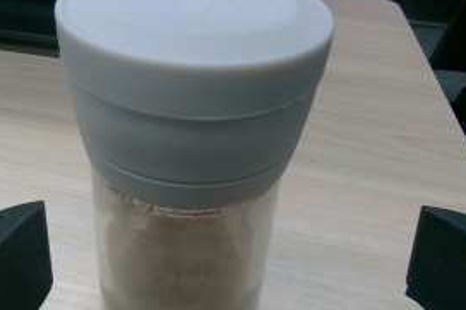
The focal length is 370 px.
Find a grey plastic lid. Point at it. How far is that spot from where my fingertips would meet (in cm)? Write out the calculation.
Where the fingertips would meet: pixel (222, 211), depth ≈ 11.2 cm
Grey plastic lid: pixel (194, 60), depth ≈ 8.3 cm
Ahead = object depth − fingertip depth = 8.3 − 11.2 = -2.9 cm
Right of the fingertips ≈ -0.8 cm
Down from the fingertips ≈ -3.5 cm
Distance = √(ahead² + right² + down²) = √((-2.9)² + (-0.8)² + (-3.5)²) = 4.6 cm
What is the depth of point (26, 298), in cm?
8.0
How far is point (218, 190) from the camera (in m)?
0.107
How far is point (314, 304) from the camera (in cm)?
22.5
